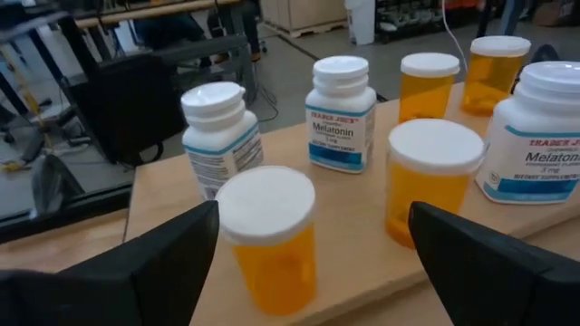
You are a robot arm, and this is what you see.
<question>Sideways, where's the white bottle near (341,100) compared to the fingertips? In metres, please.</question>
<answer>Best guess: 0.024 metres to the right.</answer>
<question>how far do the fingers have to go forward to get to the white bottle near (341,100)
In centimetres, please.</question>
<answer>Estimated 11.3 centimetres.</answer>
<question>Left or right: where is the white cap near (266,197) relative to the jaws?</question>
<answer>It's left for the white cap near (266,197).</answer>
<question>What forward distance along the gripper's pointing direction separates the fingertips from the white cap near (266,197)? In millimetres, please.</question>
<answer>20 millimetres more.</answer>
